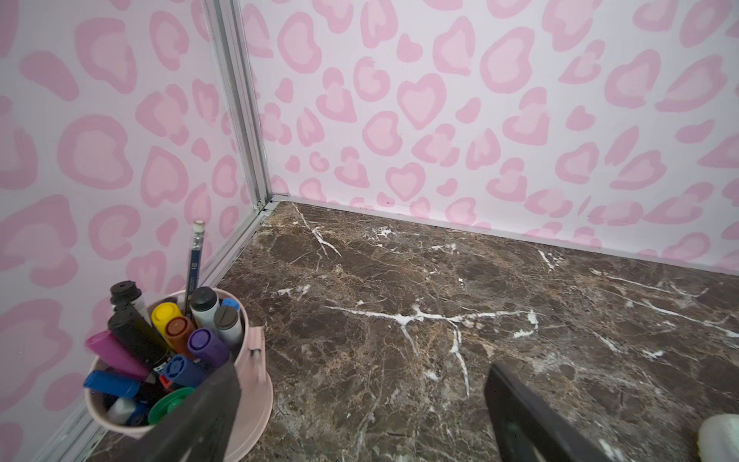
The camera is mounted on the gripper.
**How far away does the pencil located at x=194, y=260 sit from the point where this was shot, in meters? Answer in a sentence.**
The camera sees the pencil located at x=194, y=260 at a depth of 0.179 m.

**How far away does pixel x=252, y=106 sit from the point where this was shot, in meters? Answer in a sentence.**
The camera sees pixel x=252, y=106 at a depth of 0.454 m.

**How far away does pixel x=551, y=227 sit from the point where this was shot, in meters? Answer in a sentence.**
The camera sees pixel x=551, y=227 at a depth of 0.478 m.

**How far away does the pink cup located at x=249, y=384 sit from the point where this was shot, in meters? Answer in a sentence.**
The camera sees the pink cup located at x=249, y=384 at a depth of 0.195 m.

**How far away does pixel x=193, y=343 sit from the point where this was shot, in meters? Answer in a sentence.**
The camera sees pixel x=193, y=343 at a depth of 0.148 m.

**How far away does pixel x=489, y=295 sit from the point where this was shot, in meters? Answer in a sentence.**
The camera sees pixel x=489, y=295 at a depth of 0.366 m.

